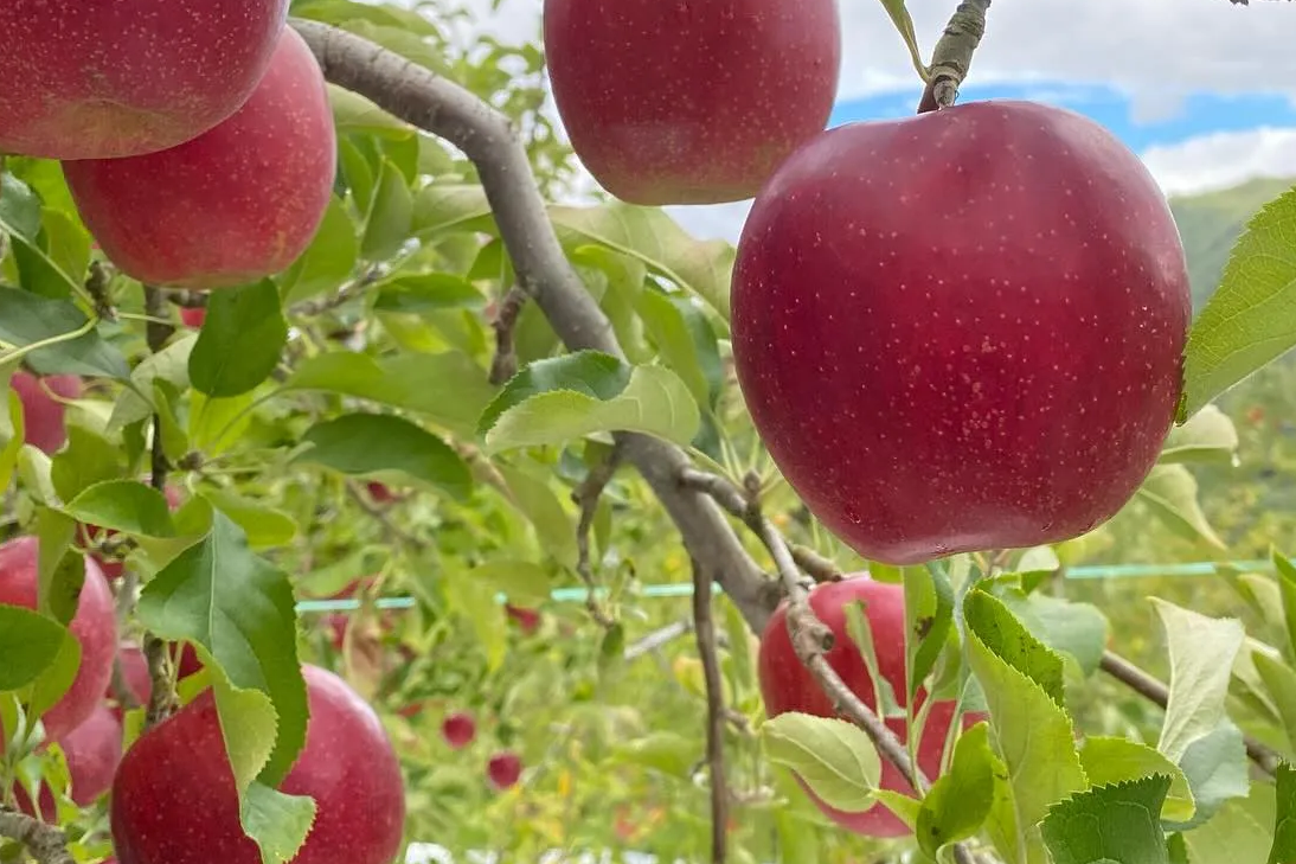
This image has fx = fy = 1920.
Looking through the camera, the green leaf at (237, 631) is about 455mm away.
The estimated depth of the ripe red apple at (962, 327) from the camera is 372mm.
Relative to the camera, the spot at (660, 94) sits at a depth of 491mm.
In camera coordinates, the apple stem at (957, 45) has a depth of 379mm.
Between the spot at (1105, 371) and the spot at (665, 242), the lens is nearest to the spot at (1105, 371).
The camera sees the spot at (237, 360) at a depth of 525mm.
